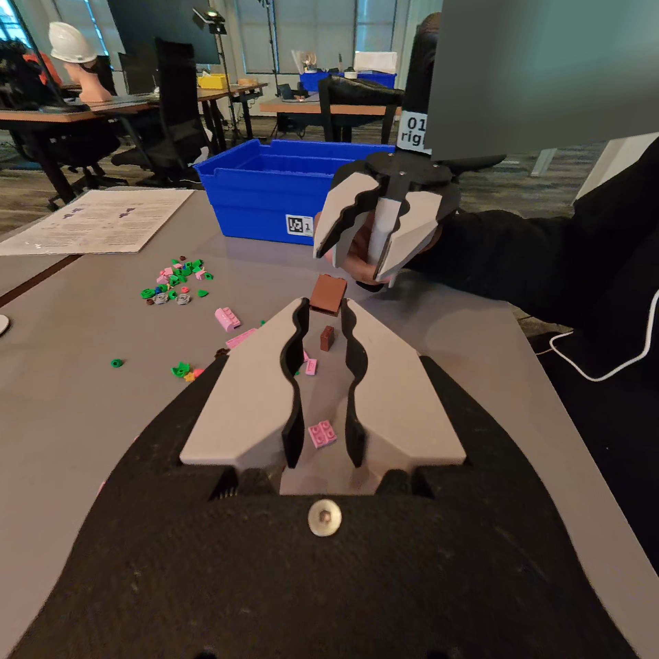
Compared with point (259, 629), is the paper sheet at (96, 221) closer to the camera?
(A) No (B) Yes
A
